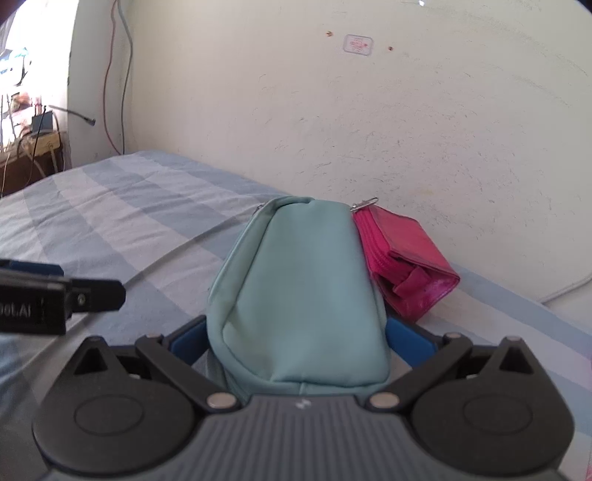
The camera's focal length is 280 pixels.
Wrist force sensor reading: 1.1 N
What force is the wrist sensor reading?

The wrist force sensor reads 1.1 N.

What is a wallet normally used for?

It is used for carrying money and cards.

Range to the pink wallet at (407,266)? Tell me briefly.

Around 0.141 metres.

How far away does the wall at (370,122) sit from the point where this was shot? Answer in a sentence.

It's 0.269 metres away.

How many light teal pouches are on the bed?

One pouch

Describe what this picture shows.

A black gripper is in front of a light teal pouch and a pink wallet lying on a blue and white checked sheet, with a pale wall behind them.

